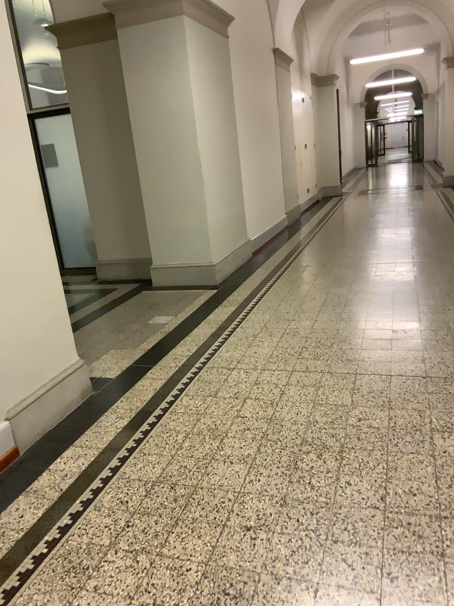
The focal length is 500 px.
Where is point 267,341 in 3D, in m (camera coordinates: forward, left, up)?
(3.81, -0.31, -0.34)

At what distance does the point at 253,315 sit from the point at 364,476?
7.73 feet

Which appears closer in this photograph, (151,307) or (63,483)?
(63,483)

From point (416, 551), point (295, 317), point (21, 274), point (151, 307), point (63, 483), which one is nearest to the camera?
point (416, 551)

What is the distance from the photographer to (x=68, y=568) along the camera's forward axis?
6.09 ft

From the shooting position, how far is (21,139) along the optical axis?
272cm

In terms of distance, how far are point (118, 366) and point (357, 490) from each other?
2.04m

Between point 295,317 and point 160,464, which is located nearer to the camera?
point 160,464

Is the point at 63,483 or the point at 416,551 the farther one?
the point at 63,483

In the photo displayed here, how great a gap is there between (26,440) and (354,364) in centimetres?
201

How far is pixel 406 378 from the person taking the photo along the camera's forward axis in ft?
9.83

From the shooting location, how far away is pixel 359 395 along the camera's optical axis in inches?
113

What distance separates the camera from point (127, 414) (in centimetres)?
293

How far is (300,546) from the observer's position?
1838 mm

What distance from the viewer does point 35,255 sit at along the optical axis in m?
2.82

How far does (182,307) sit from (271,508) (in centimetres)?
298

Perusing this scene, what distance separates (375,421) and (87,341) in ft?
8.20

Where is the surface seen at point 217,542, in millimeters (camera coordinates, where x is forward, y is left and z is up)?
(1904, 32, -930)

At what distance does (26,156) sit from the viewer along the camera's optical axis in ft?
8.95

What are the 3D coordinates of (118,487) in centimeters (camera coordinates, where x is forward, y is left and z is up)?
(227, 49, -86)

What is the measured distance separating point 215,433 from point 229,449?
18 centimetres

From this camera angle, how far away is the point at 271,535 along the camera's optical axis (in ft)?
6.26

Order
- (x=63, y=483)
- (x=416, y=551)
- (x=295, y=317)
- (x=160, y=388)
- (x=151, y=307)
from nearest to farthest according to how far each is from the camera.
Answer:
(x=416, y=551) < (x=63, y=483) < (x=160, y=388) < (x=295, y=317) < (x=151, y=307)
